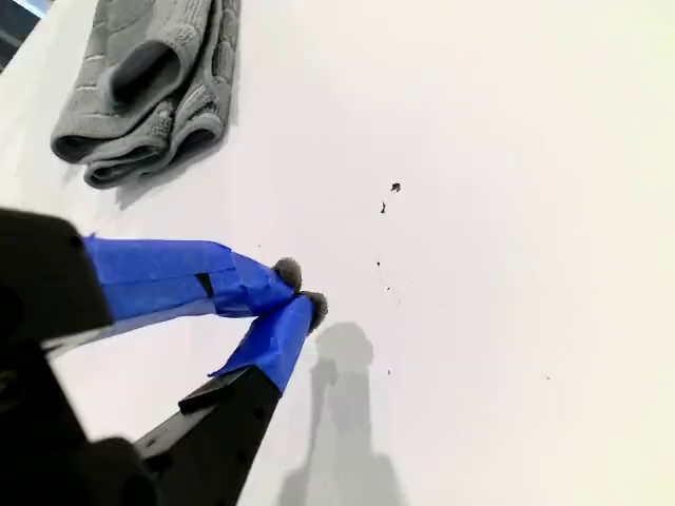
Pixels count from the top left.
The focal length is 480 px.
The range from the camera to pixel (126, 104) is 276 mm.
